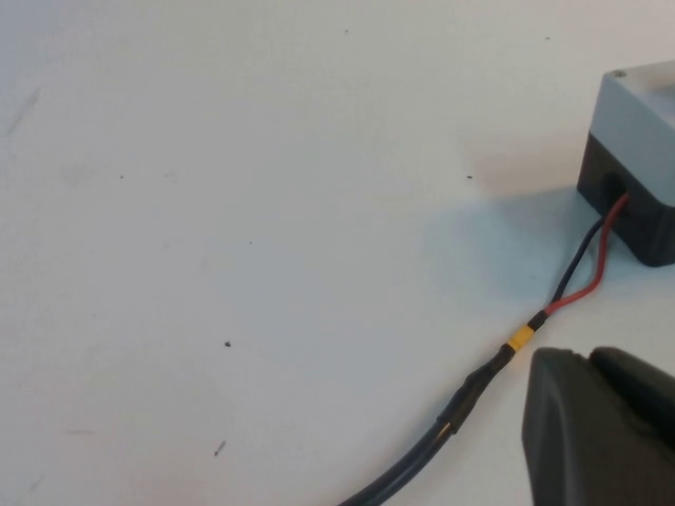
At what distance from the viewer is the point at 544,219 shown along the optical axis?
0.326m

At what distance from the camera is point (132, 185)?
1.317 ft

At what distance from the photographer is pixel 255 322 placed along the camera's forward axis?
0.304 meters

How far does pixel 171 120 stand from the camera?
0.455 meters

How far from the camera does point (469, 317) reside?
0.288 meters

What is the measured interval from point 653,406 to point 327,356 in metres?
0.198

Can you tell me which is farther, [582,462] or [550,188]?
[550,188]

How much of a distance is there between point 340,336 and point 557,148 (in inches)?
6.97

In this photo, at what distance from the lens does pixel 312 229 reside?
347mm

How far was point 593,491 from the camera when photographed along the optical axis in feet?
0.236

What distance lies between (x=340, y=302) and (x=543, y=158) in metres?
0.149

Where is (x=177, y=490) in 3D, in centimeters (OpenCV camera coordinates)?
(-6.2, 8.9, 24.9)

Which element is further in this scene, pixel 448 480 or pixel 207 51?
pixel 207 51

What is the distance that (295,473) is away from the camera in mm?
246

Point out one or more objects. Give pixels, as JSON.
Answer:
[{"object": "yellow band", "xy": [517, 339]}]

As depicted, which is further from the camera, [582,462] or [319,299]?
[319,299]

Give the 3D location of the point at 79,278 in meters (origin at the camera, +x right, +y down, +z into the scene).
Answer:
(-0.139, 0.010, 0.344)

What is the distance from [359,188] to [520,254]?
0.103 metres
